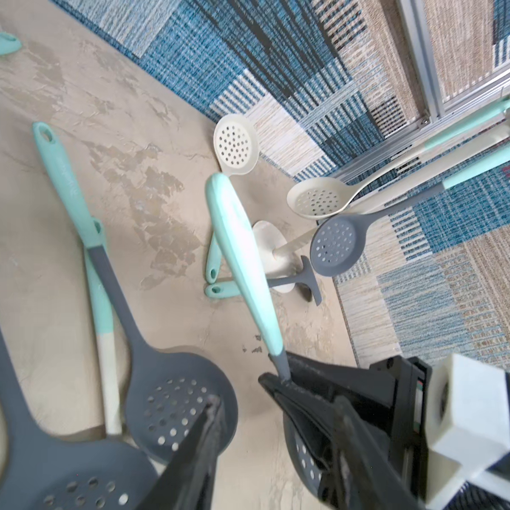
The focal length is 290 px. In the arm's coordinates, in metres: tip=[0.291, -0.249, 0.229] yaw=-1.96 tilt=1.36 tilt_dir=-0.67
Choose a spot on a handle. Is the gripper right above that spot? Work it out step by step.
Handle: pixel (50, 147)
Going straight down, the gripper lands at: (30, 469)
Offset right in the picture ≈ -0.103 m, ignoring height (the point only appears right of the landing spot because of the viewpoint)
Offset up in the picture ≈ 0.202 m
Picture right, in the arm's axes = (cos(yaw), sin(yaw)) = (cos(-1.96), sin(-1.96)) = (-0.379, -0.925)
Picture up, in the arm's axes = (-sin(yaw), cos(yaw)) = (0.925, -0.379)
Move = offset right × picture right + offset up × picture up = -0.103 × (-0.379, -0.925) + 0.202 × (0.925, -0.379) = (0.226, 0.019) m
Goal = tip + move = (0.291, -0.249) + (0.226, 0.019) = (0.517, -0.230) m
Length of the move = √(0.226² + 0.019²) = 0.227 m
Lined up (within 0.02 m)? 0.227 ≥ 0.02, so no
